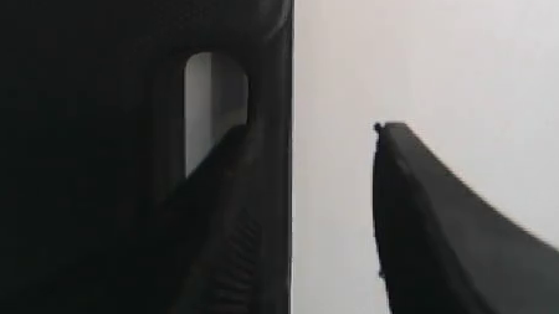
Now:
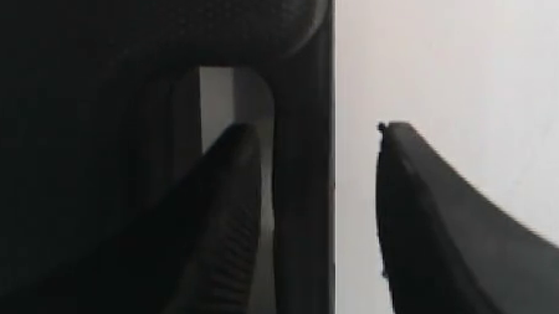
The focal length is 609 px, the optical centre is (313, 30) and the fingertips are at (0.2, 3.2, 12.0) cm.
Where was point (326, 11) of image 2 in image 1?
[289, 12]
